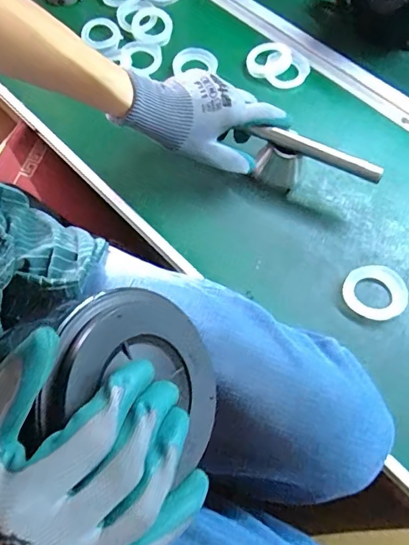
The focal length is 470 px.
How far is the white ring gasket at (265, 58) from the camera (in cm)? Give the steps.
Edges: (245, 60), (292, 60)
True size ≈ 6.4 cm
Apparent size = 292 - 245 = 47 px
Distance = focal length * true size / apparent size = 470 * 6.4 / 47 = 64.0 cm
